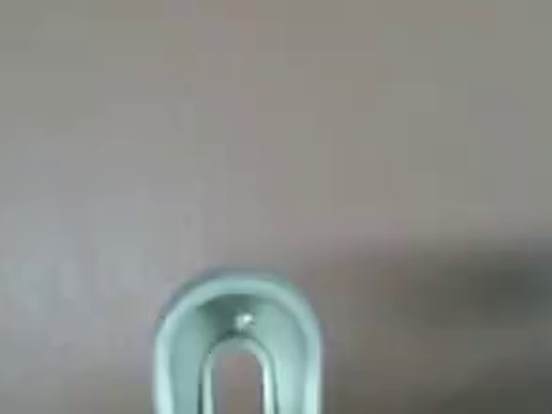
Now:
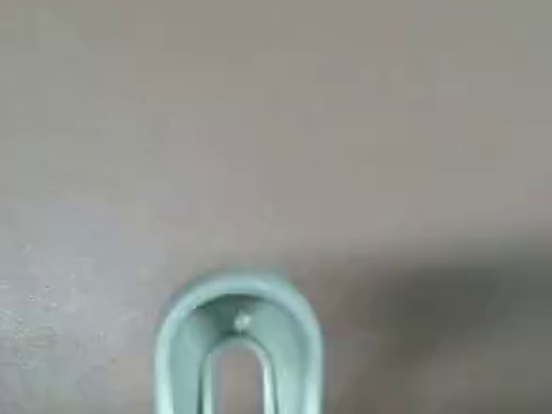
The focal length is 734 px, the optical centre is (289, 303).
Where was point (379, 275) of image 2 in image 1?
[372, 263]
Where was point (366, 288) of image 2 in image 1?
[361, 273]
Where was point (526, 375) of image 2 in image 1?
[486, 345]
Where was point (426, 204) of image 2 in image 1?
[412, 207]
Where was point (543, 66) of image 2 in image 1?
[510, 98]
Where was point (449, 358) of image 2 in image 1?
[425, 330]
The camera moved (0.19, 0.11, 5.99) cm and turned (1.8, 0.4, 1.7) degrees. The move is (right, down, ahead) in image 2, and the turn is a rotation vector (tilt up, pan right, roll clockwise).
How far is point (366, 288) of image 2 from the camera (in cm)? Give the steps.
Same point in image 1: (361, 273)
Lens distortion: small
With the camera's turn undone = (361, 273) rotated by (-1.8, -0.4, -1.7) degrees = (355, 294)
Parallax in x = 355 − 366 = -11 px
Pixels from centre = 355 − 289 = 66 px
Depth = (focal length × move right − pixels from centre × move ahead) / parallax = (734 × 0.19 − 66 × 5.99) / (-11) = (139.46 − 395.34) / (-11) = -255.88 / (-11) = 23.3 cm
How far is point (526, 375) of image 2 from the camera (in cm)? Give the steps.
Same point in image 1: (486, 345)
Lens distortion: small
With the camera's turn undone = (486, 345) rotated by (-1.8, -0.4, -1.7) degrees = (482, 362)
Parallax in x = 482 − 526 = -44 px
Pixels from centre = 482 − 289 = 193 px
Depth = (focal length × move right − pixels from centre × move ahead) / parallax = (734 × 0.19 − 193 × 5.99) / (-44) = (139.46 − 1156.07) / (-44) = -1016.61 / (-44) = 23.1 cm
